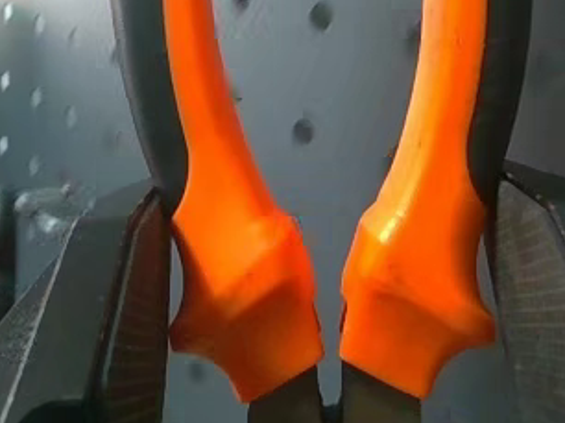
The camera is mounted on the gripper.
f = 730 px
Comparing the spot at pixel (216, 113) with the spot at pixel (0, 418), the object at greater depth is the spot at pixel (216, 113).
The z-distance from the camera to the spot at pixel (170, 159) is 8.5 cm.
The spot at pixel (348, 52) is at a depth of 13.8 cm.
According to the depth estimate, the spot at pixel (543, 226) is 8.1 cm from the camera.
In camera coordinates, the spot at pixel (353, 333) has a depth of 9.2 cm.
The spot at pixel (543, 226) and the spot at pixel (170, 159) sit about 4.3 cm from each other.
